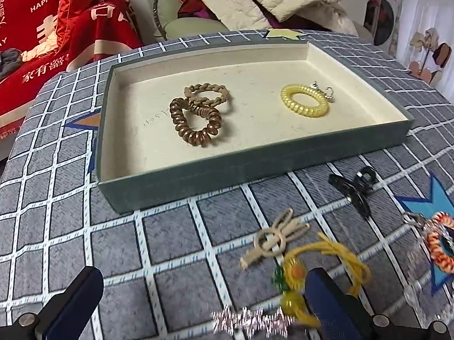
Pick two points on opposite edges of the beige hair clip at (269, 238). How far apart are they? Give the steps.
Physical span ≈ 2.0 cm
Endpoints: (261, 229), (282, 253)
Span in the image = √((282 - 261)² + (253 - 229)²) = 32 px
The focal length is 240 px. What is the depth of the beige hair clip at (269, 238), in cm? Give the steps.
Depth = focal length × physical span / span in the image = 240 × 2.0 / 32 = 15.0 cm
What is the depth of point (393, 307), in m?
0.109
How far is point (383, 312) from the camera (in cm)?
10.8
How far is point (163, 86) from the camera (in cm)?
27.0
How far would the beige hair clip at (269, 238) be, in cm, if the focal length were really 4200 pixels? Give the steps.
Depth = focal length × physical span / span in the image = 4200 × 2.0 / 32 = 262.5 cm
